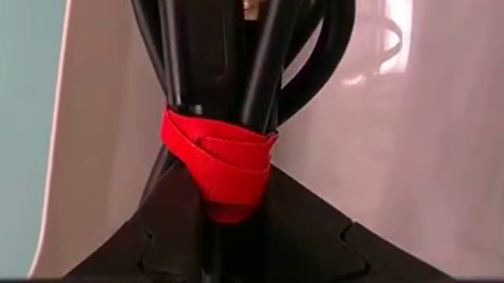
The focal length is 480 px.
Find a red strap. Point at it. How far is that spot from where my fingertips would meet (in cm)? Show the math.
Where the fingertips would meet: pixel (228, 181), depth ≈ 11.0 cm
Red strap: pixel (224, 152), depth ≈ 7.9 cm
Forward = object depth - fingertip depth = 7.9 - 11.0 = -3.1 cm
Right of the fingertips ≈ -0.3 cm
Down from the fingertips ≈ -1.0 cm
Straight-line distance = √(forward² + right² + down²) = √((-3.1)² + (-0.3)² + (-1.0)²) = 3.3 cm
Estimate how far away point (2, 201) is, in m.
0.218
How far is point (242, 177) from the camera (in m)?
0.080
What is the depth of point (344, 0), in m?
0.087
